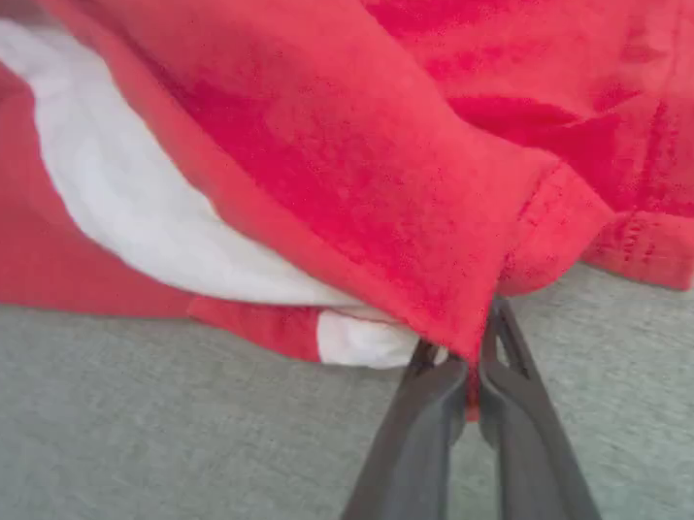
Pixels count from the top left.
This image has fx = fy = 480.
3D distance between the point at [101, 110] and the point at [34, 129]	2.5 cm
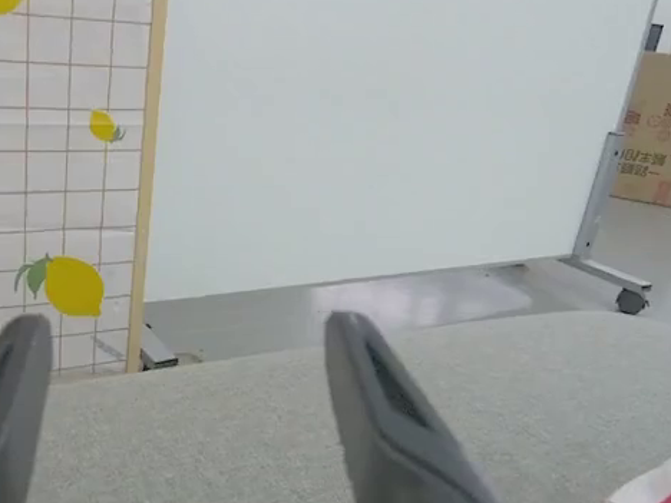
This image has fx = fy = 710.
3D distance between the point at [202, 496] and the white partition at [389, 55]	104.9 cm
